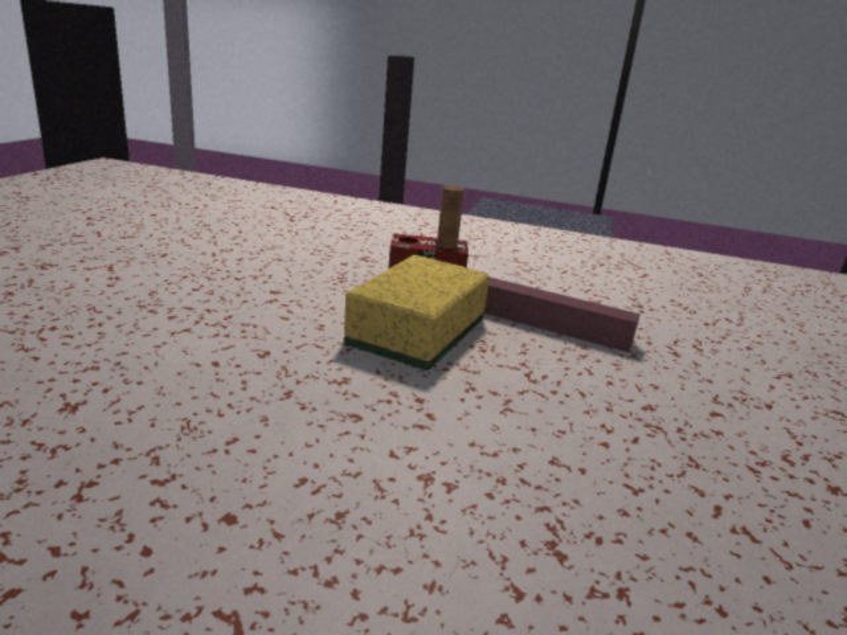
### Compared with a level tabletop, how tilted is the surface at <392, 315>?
around 89 deg

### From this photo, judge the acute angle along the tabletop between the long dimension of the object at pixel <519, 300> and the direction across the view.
around 26 deg

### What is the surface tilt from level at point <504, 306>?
around 90 deg

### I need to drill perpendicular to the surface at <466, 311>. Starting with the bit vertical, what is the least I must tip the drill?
around 90 deg

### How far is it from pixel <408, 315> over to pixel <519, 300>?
around 0.123 meters

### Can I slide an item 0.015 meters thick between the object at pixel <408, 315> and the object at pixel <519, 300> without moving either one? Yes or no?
no

